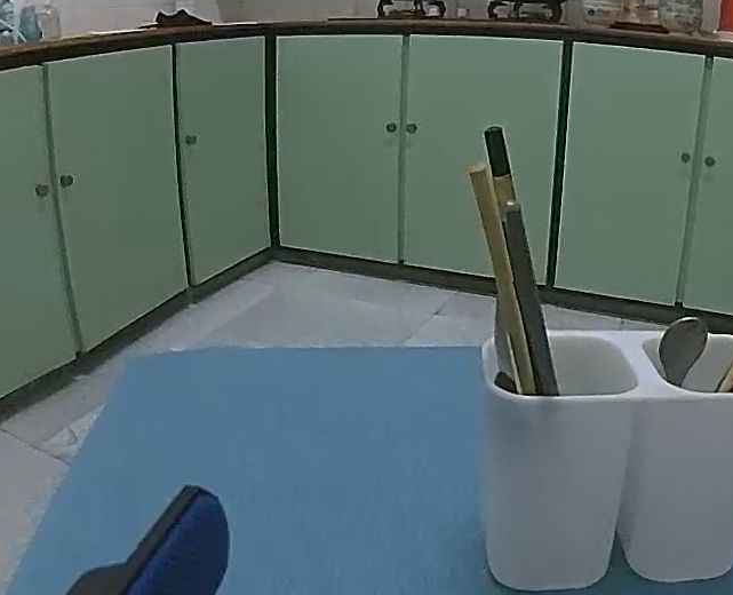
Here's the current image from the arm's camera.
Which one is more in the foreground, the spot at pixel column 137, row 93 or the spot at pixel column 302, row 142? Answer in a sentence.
The nearer to the camera, of the spot at pixel column 137, row 93 and the spot at pixel column 302, row 142, is the spot at pixel column 137, row 93.
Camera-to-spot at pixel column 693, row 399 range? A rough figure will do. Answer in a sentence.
The spot at pixel column 693, row 399 sits 0.3 m from the camera.
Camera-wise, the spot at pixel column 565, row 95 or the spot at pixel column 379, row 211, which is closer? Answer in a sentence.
Between the spot at pixel column 565, row 95 and the spot at pixel column 379, row 211, the one that comes first in depth is the spot at pixel column 565, row 95.
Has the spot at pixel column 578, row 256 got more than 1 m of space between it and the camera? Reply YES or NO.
YES.
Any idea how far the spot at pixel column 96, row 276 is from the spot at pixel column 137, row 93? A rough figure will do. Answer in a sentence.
From the spot at pixel column 96, row 276 to the spot at pixel column 137, row 93 it is 0.5 m.
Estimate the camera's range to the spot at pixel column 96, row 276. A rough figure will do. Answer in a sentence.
Along the camera's viewing axis, the spot at pixel column 96, row 276 is 1.7 m out.
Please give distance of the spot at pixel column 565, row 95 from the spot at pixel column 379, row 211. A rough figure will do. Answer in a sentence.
Between the spot at pixel column 565, row 95 and the spot at pixel column 379, row 211, the distance is 0.7 m.
